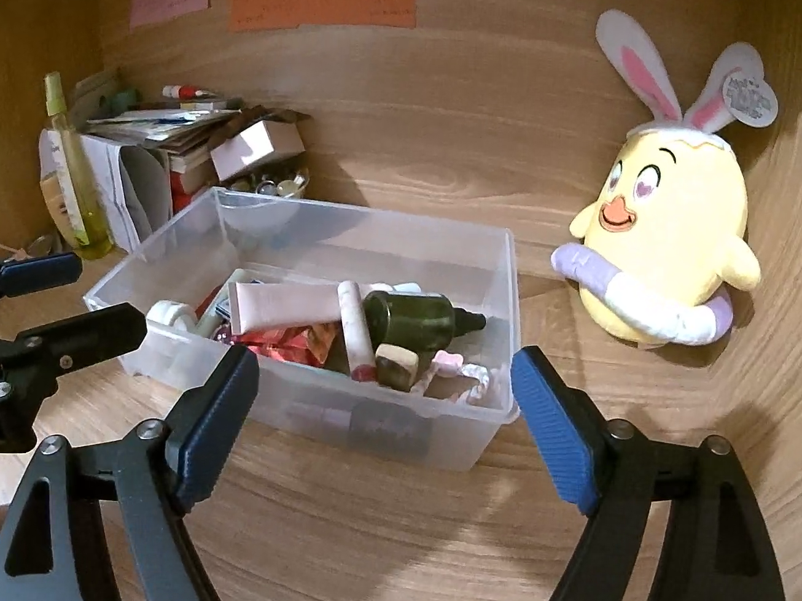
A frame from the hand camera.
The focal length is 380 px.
Turn this photo 90° to the right: does the yellow plush chick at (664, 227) end up above or below the dark green bottle at (421, 324)?
Answer:
Below.
Which way, rightward or leftward in the camera's view, must the yellow plush chick be slid to knock into the dark green bottle at (421, 324)?
Answer:
Leftward.
